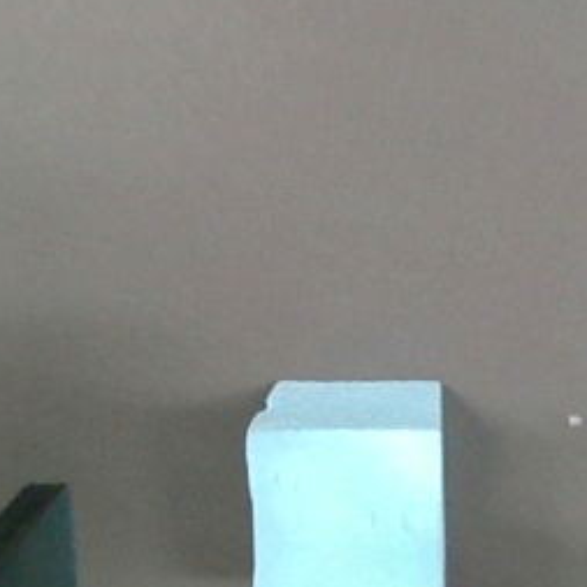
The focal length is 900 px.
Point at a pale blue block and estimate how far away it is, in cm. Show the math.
Position in the image: (342, 451)
Endpoints: (253, 509), (440, 505)
Apparent span = √((440 − 253)² + (509 − 505)²) = 187 px
True span ≈ 5.6 cm
Depth = focal length × true span / apparent span = 900 × 5.6 / 187 = 27.0 cm
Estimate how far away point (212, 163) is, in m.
0.324
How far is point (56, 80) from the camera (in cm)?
32.6
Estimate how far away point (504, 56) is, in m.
0.318
